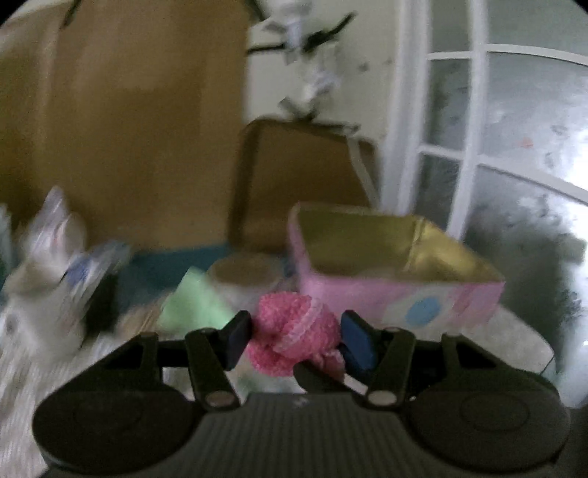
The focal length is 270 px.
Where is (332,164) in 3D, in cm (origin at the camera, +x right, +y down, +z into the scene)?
(7.1, -19.1, 59.8)

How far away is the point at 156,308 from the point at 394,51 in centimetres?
79.9

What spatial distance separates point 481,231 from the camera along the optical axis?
513mm

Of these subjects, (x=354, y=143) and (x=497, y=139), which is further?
(x=354, y=143)

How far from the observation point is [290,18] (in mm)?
427

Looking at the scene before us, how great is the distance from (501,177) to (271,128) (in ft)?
1.631

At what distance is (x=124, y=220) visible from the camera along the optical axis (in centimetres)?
45.4

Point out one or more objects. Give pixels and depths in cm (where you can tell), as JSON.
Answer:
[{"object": "green cloth", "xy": [191, 305], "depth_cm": 28.6}, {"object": "small cardboard box", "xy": [305, 176], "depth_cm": 58.3}, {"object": "white-framed window", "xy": [496, 147]}]

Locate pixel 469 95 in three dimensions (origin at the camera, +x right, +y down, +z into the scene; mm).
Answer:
(410, -374, 492)

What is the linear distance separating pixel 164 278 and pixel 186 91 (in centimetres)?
34.1

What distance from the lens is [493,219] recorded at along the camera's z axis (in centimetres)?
48.0

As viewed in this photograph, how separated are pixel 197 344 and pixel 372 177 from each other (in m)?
0.653

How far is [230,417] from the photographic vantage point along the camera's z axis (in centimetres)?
5.2

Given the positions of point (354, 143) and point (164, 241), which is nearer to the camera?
point (164, 241)

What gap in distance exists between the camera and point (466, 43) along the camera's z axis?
0.434 metres

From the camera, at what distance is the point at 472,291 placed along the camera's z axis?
300 millimetres

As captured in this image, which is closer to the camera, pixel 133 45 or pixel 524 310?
pixel 133 45

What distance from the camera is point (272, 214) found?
1.922 feet
